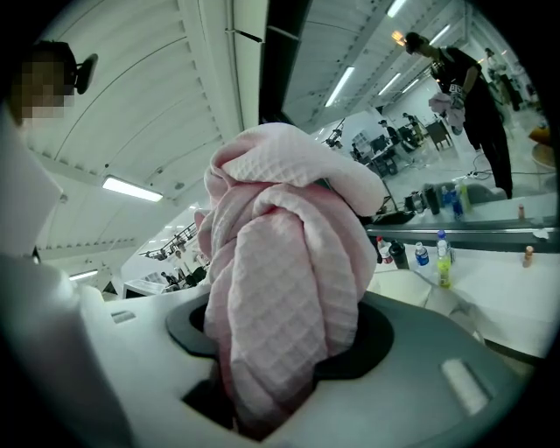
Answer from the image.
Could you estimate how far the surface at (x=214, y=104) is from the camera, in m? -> 1.292
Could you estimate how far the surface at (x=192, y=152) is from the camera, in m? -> 1.979
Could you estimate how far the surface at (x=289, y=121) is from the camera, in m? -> 1.243
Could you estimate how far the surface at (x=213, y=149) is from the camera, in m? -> 2.285
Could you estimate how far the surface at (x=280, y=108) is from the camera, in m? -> 1.232
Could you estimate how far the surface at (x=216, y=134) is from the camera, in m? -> 1.972
